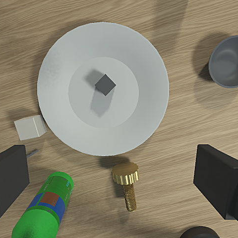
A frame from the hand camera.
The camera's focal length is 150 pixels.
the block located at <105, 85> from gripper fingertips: 7 inches.
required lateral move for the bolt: Right.
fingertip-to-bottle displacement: Left by 4 inches; down by 5 inches; forward by 4 inches.
